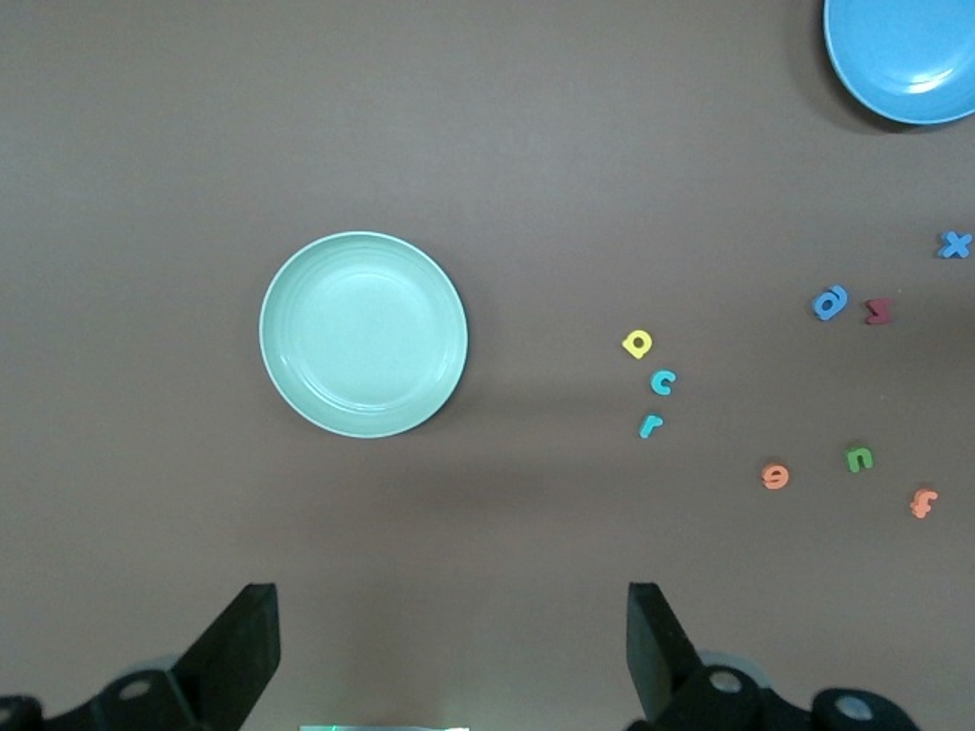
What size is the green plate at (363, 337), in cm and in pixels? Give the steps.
Actual size ≈ 19.9 cm
Opposite edges: (259, 335), (468, 335)
Size in pixels = 468 − 259 = 209 px
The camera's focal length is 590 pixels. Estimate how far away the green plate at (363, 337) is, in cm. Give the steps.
Distance from the camera = focal length × actual size ÷ size in pixels = 590 × 19.9 ÷ 209 = 56.2 cm
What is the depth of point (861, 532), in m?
0.63
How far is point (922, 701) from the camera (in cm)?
67.1
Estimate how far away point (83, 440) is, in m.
0.61
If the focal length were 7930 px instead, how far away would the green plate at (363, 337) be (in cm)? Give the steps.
Distance from the camera = focal length × actual size ÷ size in pixels = 7930 × 19.9 ÷ 209 = 755.1 cm
